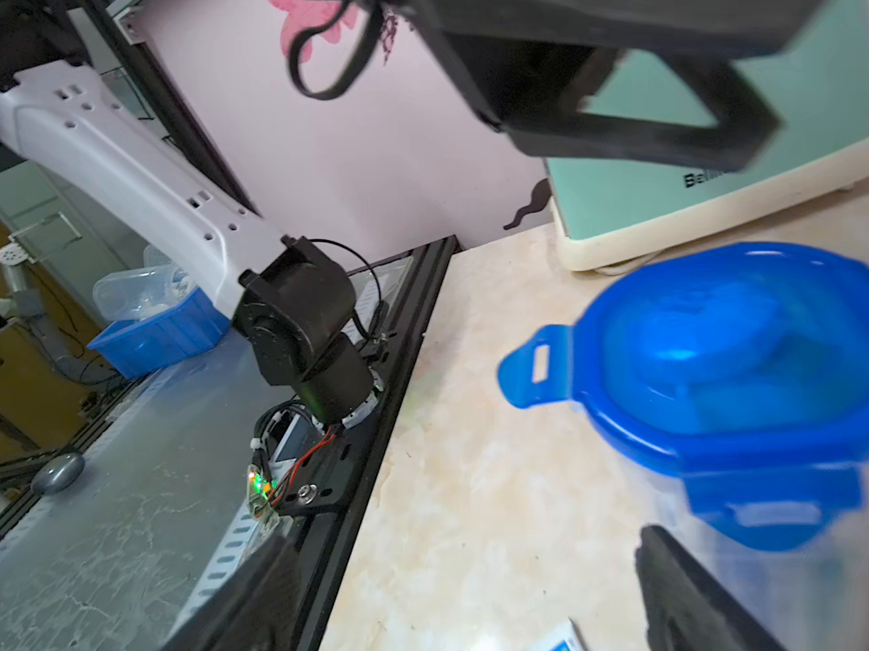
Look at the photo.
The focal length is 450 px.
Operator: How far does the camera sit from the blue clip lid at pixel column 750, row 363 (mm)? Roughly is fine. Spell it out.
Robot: One hundred eighteen millimetres
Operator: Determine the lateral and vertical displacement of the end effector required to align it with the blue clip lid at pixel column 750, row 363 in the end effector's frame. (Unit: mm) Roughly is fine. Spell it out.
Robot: Right by seventy-four millimetres and up by twenty-two millimetres
